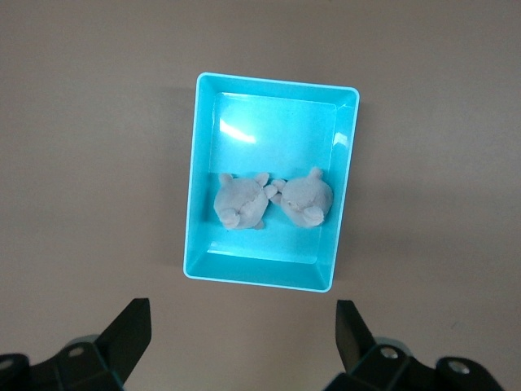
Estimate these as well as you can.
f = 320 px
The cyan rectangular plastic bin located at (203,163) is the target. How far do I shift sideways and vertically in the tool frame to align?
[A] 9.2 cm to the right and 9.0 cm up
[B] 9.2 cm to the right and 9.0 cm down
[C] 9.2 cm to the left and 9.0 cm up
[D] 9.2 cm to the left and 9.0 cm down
[C]
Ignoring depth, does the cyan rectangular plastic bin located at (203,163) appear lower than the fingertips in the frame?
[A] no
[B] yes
[A]
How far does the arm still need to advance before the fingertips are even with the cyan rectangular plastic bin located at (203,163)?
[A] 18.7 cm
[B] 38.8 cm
[B]
